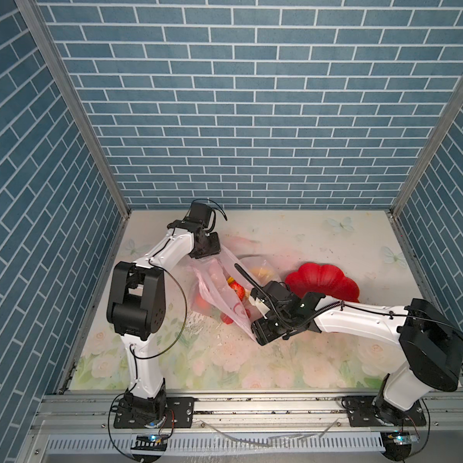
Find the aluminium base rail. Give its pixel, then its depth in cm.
(225, 428), 73.8 cm
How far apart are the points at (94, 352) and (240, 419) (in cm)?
48.1
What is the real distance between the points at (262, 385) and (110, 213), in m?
0.872
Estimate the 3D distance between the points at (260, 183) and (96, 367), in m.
0.842
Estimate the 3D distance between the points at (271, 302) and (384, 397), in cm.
32.9
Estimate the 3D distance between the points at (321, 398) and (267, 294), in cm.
37.0
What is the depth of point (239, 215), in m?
1.230
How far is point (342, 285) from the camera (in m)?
0.960
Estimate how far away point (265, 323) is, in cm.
75.8
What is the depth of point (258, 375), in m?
0.818
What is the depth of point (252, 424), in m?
0.742
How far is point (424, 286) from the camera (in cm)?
106.1
